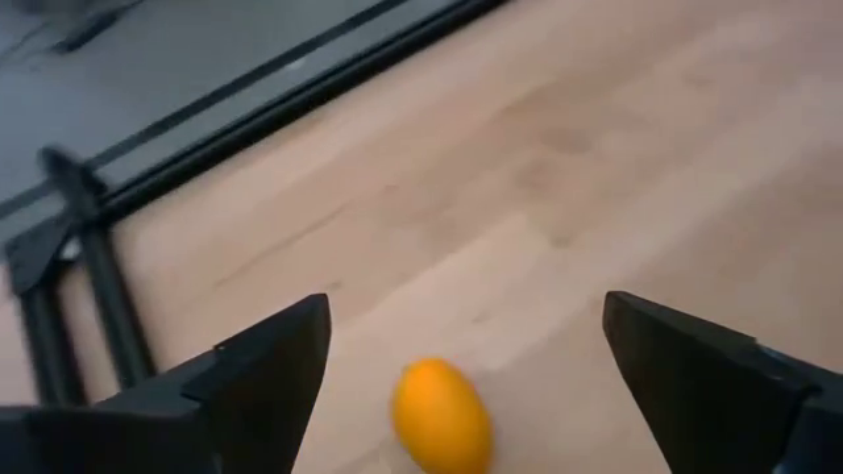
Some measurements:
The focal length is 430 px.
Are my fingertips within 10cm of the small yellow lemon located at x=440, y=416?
No.

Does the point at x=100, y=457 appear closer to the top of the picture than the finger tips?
No.

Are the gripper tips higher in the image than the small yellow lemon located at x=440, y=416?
Yes.

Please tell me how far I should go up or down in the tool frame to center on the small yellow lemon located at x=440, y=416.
12.6cm down.

